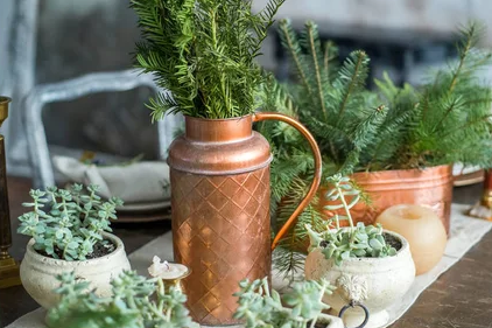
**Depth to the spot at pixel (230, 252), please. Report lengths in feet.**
About 4.8 feet from the camera.

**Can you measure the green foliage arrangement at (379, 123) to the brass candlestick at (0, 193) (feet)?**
approx 1.8 feet

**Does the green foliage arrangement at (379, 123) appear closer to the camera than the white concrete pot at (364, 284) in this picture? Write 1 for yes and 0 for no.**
0

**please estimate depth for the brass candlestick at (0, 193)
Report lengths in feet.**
Around 5.3 feet.

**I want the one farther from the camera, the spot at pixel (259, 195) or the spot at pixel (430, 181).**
I think the spot at pixel (430, 181).

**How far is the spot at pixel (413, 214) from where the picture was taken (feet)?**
Close to 5.4 feet.

